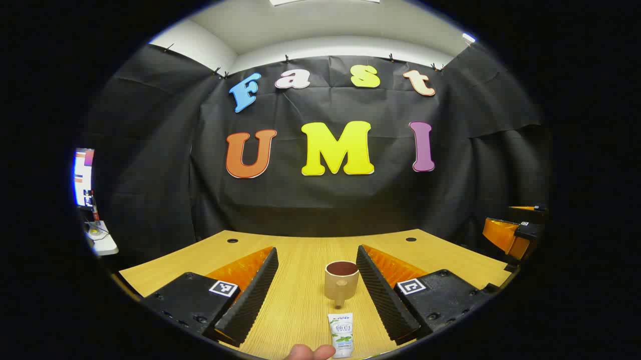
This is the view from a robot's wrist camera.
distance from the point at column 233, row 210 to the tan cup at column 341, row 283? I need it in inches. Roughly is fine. The actual distance between the point at column 233, row 210 and the tan cup at column 341, row 283 is close to 26 inches.
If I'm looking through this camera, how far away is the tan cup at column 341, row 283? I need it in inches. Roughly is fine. The tan cup at column 341, row 283 appears at a camera distance of 10 inches.
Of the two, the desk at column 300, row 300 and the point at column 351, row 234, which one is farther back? Between the desk at column 300, row 300 and the point at column 351, row 234, the one lying at greater depth is the point at column 351, row 234.
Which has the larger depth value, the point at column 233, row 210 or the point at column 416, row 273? From the camera's viewpoint, the farther of the point at column 233, row 210 and the point at column 416, row 273 is the point at column 233, row 210.
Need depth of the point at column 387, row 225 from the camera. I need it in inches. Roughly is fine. The estimated depth of the point at column 387, row 225 from the camera is 28 inches.
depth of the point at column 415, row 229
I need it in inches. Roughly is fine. The photo places the point at column 415, row 229 at a depth of 28 inches.
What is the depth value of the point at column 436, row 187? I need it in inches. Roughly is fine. The z-distance from the camera to the point at column 436, row 187 is 27 inches.
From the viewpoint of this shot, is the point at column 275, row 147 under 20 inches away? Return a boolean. False
